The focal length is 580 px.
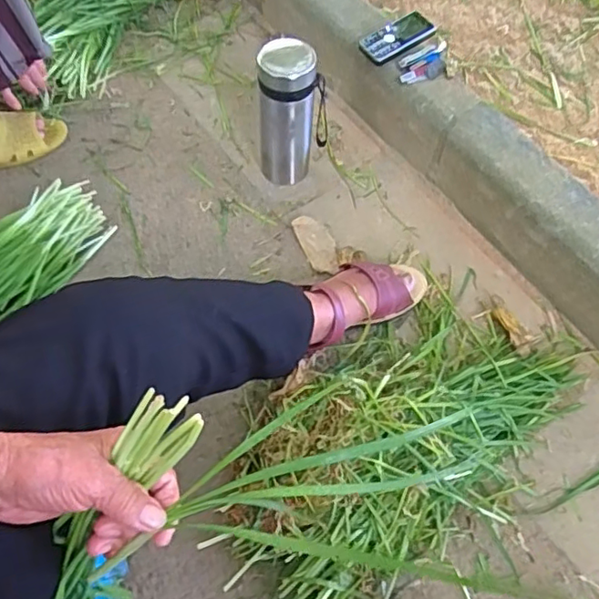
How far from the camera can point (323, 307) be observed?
78.0 centimetres

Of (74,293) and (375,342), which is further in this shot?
(375,342)

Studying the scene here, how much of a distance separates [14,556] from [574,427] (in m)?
0.719

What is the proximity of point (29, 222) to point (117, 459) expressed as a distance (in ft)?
2.061

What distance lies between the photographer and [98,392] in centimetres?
41.9

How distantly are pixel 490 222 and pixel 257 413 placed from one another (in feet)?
1.591

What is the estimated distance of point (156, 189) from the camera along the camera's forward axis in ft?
3.290

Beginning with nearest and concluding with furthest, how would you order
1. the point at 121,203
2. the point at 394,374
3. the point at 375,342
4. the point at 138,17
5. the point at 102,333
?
the point at 102,333, the point at 394,374, the point at 375,342, the point at 121,203, the point at 138,17

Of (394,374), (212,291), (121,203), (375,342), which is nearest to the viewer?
(212,291)

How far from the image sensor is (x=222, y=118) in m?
1.085

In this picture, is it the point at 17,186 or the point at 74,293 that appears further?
the point at 17,186

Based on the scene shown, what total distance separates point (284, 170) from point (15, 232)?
429mm

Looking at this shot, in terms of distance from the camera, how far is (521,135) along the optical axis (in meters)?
0.895

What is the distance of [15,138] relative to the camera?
1019 mm

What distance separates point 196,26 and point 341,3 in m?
0.337

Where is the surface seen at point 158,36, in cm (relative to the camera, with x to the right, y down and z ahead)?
(-28.9, -53.8, 118.8)

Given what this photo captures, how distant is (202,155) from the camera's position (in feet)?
3.441

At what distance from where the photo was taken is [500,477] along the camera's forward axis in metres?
0.772

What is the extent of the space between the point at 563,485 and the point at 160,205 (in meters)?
0.745

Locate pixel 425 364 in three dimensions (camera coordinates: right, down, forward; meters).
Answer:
(0.177, 0.091, 0.816)

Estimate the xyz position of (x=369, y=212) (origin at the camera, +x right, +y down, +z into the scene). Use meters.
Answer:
(0.120, -0.148, 0.990)

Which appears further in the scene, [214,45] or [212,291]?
[214,45]

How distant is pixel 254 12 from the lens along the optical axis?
1.230 meters
